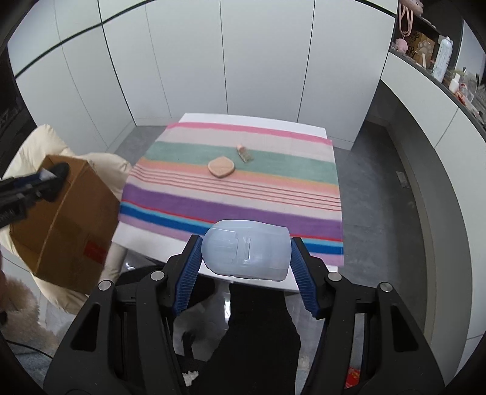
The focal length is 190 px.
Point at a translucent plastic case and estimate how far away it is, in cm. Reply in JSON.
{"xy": [244, 251], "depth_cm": 11.5}
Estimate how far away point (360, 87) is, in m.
0.806
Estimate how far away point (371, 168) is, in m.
1.104
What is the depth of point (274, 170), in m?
0.502
